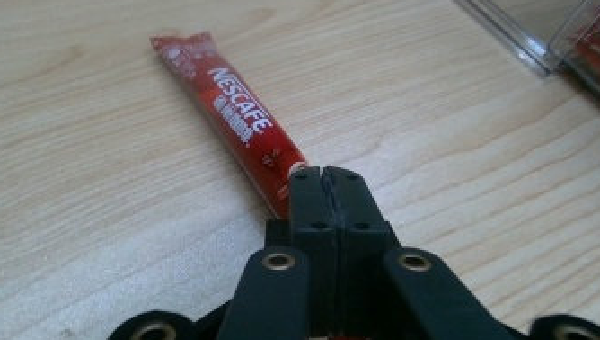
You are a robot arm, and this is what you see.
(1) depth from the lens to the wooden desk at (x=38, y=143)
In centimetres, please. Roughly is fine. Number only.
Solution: 13
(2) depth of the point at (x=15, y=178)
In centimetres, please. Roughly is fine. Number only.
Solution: 12
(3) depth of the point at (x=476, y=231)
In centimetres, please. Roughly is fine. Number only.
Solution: 14
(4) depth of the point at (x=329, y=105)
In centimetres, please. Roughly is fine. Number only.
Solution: 16
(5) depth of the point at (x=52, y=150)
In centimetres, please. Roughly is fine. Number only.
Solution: 13
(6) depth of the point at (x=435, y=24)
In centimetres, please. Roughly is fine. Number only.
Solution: 21
